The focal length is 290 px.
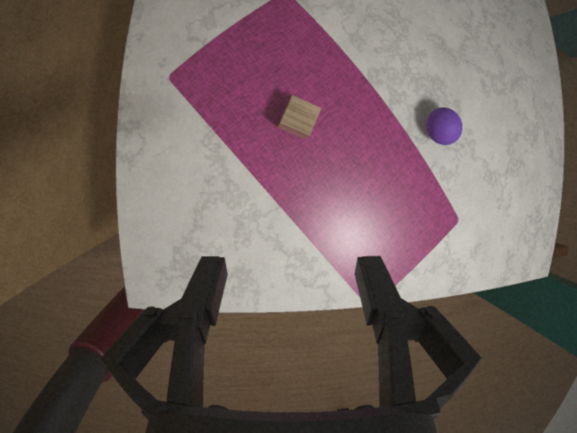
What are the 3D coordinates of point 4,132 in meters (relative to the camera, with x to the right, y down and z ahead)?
(-0.498, -0.148, 0.318)

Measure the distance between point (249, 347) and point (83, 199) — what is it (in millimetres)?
1063

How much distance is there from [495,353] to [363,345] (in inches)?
49.65

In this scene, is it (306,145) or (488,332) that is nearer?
(306,145)

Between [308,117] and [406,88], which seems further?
[406,88]

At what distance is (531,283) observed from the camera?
3.375 ft

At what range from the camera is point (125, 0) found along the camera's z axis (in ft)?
2.181

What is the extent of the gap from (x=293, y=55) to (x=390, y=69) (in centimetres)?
14.6

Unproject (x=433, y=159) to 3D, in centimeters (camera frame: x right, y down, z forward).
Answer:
(22.4, -8.9, 40.5)

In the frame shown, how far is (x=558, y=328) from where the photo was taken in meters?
0.819

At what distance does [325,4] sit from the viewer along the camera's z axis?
0.343 meters

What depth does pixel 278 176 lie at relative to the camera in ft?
1.241

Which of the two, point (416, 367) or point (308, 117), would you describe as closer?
point (308, 117)

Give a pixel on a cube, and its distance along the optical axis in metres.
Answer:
(298, 117), 0.331 metres

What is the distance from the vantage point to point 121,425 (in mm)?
1351

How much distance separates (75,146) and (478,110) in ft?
2.879

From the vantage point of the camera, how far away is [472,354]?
0.255 feet

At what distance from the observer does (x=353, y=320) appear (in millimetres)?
1401

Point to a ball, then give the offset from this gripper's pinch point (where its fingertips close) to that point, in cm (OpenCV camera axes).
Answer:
(444, 125), offset (21.3, -14.8, 21.2)
